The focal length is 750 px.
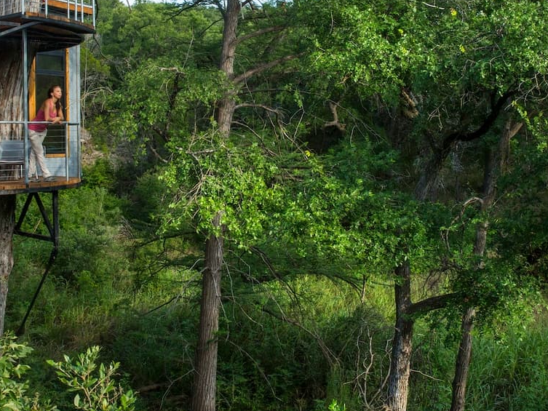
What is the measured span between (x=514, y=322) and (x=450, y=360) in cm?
587

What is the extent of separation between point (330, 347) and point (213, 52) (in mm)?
7051

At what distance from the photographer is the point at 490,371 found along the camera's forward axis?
14.2 m

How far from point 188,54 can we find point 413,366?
726 centimetres

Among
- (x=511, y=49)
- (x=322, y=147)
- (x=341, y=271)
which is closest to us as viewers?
(x=511, y=49)

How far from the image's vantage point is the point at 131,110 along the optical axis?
38.0 ft

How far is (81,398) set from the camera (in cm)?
460

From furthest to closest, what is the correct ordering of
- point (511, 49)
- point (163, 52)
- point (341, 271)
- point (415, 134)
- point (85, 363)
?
point (163, 52), point (341, 271), point (415, 134), point (511, 49), point (85, 363)

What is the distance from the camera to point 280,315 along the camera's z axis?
1433cm

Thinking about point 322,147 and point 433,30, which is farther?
point 322,147

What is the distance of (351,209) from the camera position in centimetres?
1000

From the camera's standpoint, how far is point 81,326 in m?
17.1

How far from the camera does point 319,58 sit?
9670 mm

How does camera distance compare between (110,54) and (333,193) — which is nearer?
(333,193)

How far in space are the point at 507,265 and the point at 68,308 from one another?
38.5 ft

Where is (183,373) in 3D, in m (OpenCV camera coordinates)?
(-1.87, 3.41, 15.62)

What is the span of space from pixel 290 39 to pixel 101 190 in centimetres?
1135

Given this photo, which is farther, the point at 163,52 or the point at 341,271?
the point at 163,52

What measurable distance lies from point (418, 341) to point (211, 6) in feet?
25.6

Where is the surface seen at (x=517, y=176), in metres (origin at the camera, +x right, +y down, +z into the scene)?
(3.14, -0.39, 9.85)

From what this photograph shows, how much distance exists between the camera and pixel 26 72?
29.3 feet

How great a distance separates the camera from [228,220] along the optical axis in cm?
1014

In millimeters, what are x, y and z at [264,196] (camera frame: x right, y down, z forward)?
(-135, -138, 10210)
